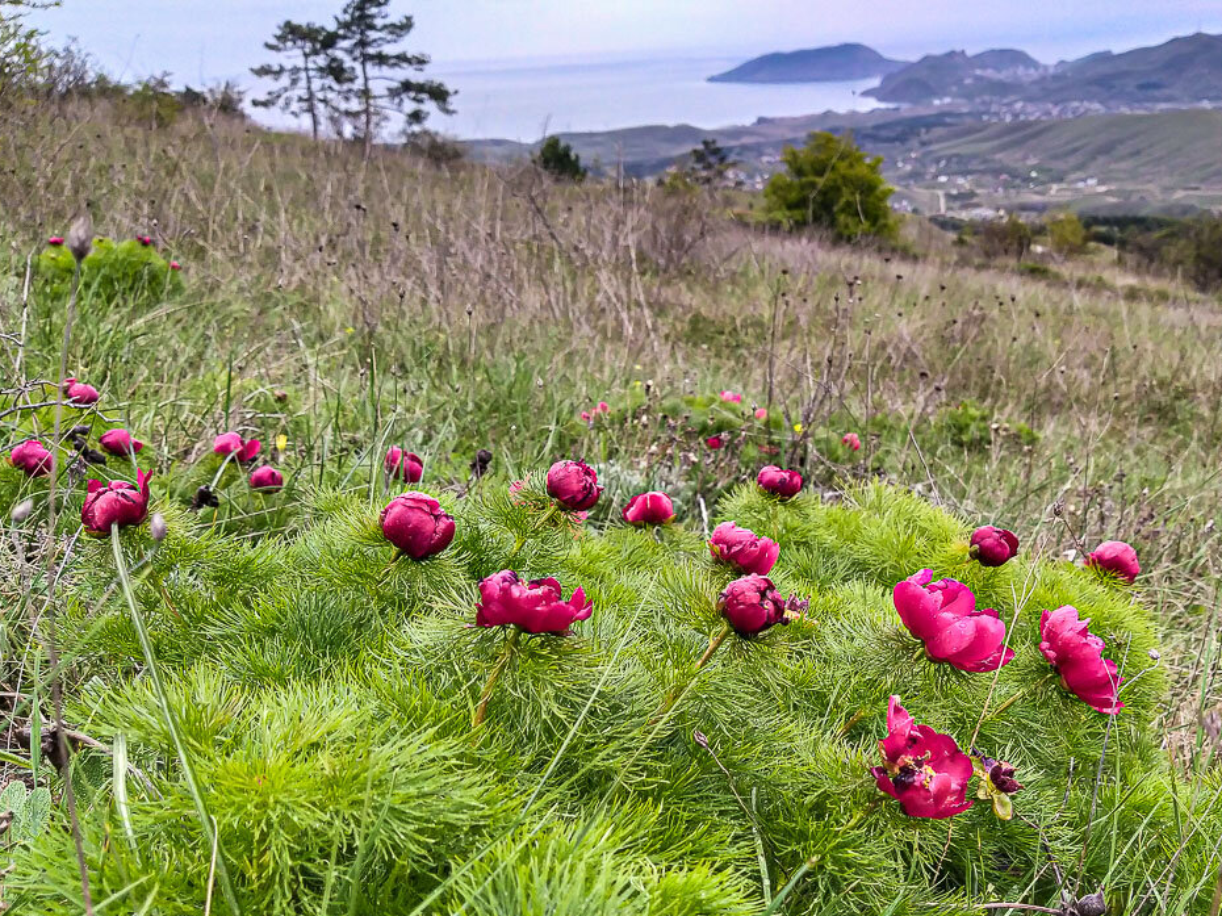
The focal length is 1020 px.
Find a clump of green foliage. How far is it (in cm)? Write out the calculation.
Position in the image: (107, 275)
Edges: (36, 275), (178, 275)
Size in pixels = 178 − 36 = 142 px
Physical size ≈ 50.0 cm
Depth = focal length × physical size / size in pixels = 1020 × 50.0 / 142 = 359.2 cm
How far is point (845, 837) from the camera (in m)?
2.024
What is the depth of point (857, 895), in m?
2.046
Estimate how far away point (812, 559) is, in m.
2.520
